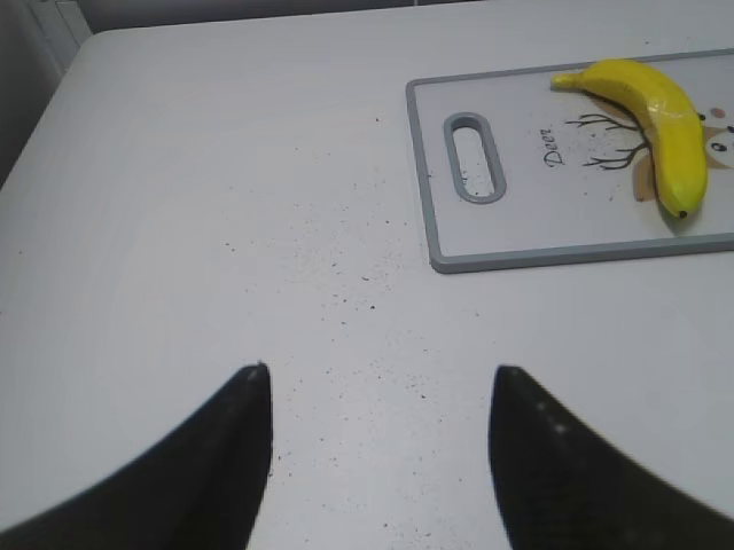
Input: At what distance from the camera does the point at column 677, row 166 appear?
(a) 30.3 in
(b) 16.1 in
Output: (b) 16.1 in
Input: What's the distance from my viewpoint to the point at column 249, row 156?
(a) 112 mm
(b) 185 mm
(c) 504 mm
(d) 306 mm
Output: (c) 504 mm
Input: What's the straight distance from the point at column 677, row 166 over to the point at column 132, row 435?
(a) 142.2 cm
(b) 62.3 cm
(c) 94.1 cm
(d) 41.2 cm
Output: (d) 41.2 cm
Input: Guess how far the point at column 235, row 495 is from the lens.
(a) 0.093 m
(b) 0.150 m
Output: (a) 0.093 m
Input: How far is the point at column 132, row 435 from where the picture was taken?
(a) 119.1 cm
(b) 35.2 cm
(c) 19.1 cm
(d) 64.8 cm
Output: (b) 35.2 cm
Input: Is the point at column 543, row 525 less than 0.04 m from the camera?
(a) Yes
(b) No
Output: (b) No
